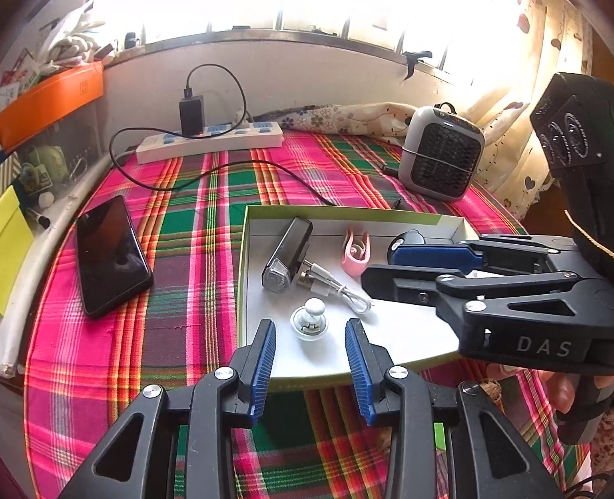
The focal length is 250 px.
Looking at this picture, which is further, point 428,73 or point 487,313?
point 428,73

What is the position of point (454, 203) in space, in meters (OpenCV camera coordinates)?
(0.237, -0.077, 0.343)

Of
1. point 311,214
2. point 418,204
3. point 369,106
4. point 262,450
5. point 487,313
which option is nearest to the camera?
point 487,313

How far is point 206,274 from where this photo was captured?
0.196 m

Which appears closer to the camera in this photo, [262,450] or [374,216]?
[262,450]

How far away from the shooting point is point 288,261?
178mm

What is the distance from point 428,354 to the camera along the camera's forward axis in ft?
0.535

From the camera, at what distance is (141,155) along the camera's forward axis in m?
0.320

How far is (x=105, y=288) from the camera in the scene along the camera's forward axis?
0.516ft

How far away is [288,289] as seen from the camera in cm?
18.3

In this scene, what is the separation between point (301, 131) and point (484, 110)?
1.521ft

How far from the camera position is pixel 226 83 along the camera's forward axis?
391 millimetres

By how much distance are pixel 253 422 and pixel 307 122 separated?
0.496 meters

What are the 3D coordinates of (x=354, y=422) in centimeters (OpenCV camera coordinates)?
(3.0, 10.9, 12.7)

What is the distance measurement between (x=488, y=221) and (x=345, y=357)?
348 millimetres

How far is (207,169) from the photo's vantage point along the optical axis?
0.321 meters

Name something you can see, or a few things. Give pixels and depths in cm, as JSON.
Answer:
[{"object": "small grey heater", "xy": [441, 152], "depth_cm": 28.4}, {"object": "plaid tablecloth", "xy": [182, 216], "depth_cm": 24.3}, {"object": "black phone", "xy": [112, 254], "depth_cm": 18.2}, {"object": "white power strip", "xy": [214, 142], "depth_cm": 35.2}, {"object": "black charger", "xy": [192, 114], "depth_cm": 32.5}]

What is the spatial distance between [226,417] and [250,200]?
237 mm
